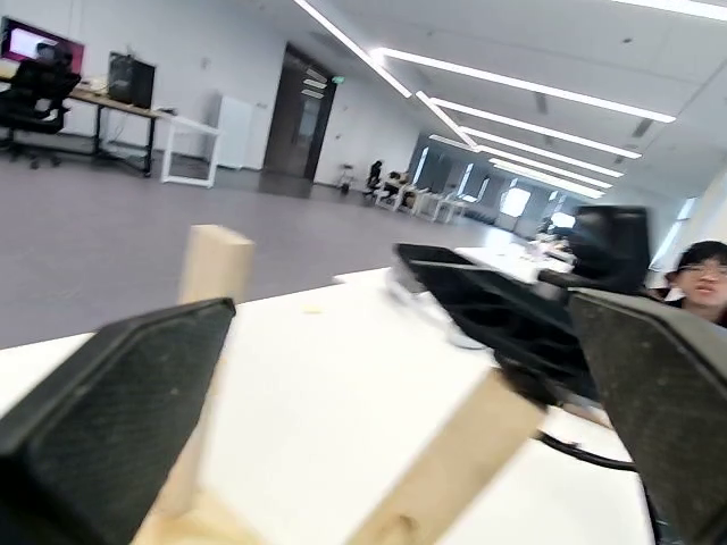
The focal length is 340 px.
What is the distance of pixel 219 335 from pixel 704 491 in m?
0.10

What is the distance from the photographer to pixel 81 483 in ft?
0.17

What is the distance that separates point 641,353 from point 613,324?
0.034ft

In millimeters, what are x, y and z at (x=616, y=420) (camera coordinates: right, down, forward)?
(54, 31, 81)

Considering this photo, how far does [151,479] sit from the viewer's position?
6.6 centimetres

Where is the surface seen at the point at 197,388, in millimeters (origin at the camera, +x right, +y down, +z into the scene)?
(-43, 23, 78)

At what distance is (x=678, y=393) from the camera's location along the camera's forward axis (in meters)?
0.06

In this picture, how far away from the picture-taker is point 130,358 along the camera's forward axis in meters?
0.06

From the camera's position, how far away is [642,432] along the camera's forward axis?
0.229ft

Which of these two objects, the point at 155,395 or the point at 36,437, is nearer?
the point at 36,437

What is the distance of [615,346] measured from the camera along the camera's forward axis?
0.08m

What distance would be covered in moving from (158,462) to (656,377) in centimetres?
9.7

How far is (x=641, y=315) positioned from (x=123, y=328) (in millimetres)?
98

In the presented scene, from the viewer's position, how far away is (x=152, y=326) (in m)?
0.06

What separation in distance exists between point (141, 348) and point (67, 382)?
0.036ft

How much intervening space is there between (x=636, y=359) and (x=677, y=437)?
15mm

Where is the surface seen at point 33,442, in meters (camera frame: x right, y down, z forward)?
(-0.046, 0.020, 0.044)

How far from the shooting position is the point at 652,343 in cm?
6.4

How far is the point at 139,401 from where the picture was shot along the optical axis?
0.06 meters
